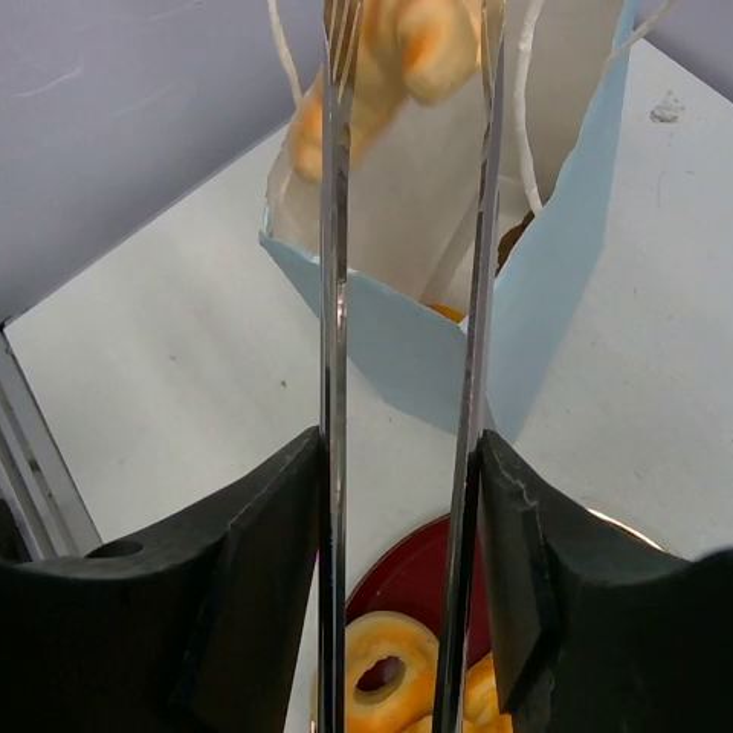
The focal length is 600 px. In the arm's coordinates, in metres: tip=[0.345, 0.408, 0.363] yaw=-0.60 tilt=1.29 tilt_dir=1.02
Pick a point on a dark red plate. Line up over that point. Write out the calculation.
Dark red plate: pixel (403, 584)
Where the gripper would land: (493, 566)
Gap right in the picture ≈ -0.069 m
Gap up in the picture ≈ -0.013 m
Picture right, in the arm's axes = (cos(yaw), sin(yaw)) = (cos(-0.60), sin(-0.60)) = (0.825, -0.565)
Picture up, in the arm's axes = (-sin(yaw), cos(yaw)) = (0.565, 0.825)
Move = gap right · picture right + gap up · picture up = -0.069 · (0.825, -0.565) + (-0.013) · (0.565, 0.825) = (-0.064, 0.028) m
New position = tip + move = (0.345, 0.408) + (-0.064, 0.028) = (0.281, 0.436) m
Distance to move = √((-0.064)² + 0.028²) = 0.070 m
Lined up before the move (within 0.02 m)? 0.070 ≥ 0.02, so no
